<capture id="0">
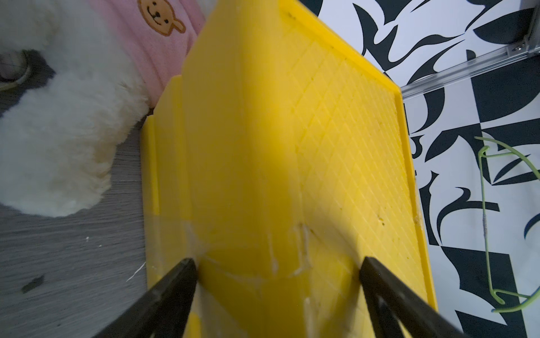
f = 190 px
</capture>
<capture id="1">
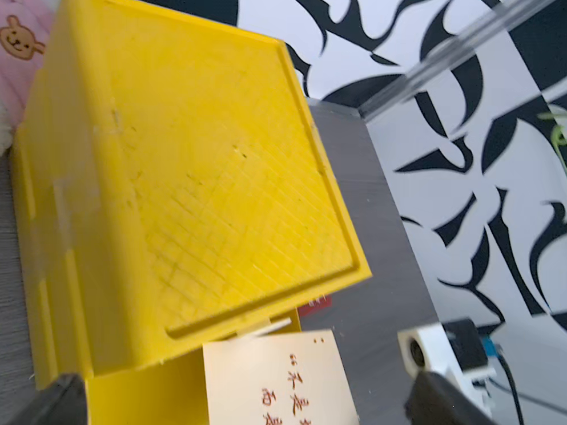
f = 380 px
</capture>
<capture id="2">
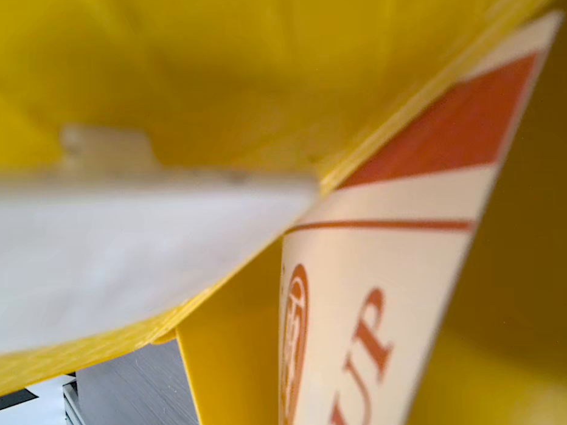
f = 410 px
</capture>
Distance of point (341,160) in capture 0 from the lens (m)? about 0.10 m
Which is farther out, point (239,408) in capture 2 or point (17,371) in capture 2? point (239,408) in capture 2
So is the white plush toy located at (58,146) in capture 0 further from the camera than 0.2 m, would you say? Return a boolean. false
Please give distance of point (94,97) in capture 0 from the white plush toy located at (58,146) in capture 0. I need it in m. about 0.04 m
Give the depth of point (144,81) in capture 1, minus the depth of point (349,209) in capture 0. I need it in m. 0.12 m
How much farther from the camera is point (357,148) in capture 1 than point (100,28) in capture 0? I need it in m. 0.67 m
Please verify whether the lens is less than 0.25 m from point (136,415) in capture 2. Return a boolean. false
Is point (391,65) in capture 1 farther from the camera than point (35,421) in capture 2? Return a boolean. true
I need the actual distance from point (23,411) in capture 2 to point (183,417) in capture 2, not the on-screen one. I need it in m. about 0.43 m
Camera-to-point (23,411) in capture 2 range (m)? about 0.59 m
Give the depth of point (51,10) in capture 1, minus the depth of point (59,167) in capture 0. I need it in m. 0.20 m
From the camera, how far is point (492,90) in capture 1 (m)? about 0.77 m
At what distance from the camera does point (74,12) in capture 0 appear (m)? about 0.14 m
